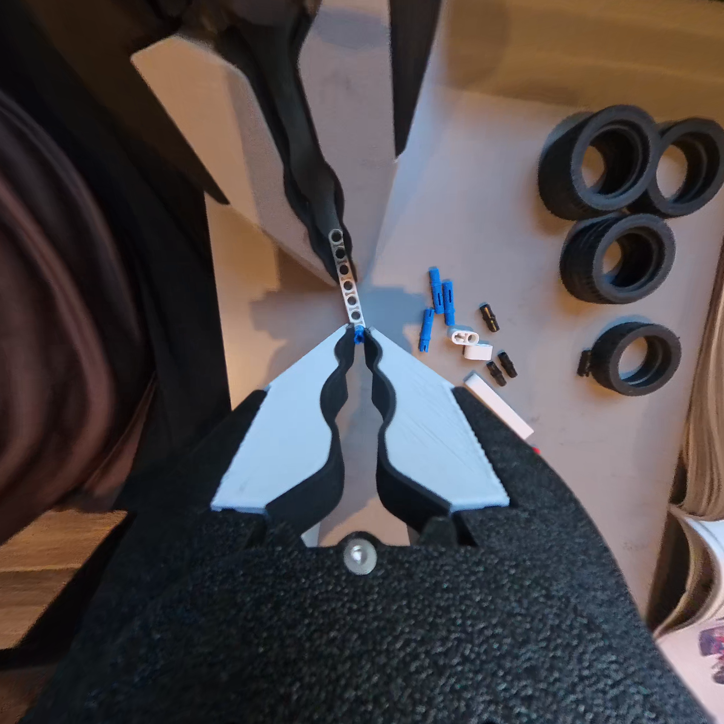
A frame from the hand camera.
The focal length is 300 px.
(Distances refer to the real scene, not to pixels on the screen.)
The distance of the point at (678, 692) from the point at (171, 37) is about 153 mm.
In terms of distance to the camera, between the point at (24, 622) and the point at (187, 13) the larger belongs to the point at (24, 622).
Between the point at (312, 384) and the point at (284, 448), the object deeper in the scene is the point at (312, 384).
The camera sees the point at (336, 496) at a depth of 78 mm.
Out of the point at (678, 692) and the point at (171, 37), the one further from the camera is the point at (171, 37).
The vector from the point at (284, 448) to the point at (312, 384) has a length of 26 mm.
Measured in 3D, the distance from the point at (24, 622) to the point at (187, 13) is 1762 mm.
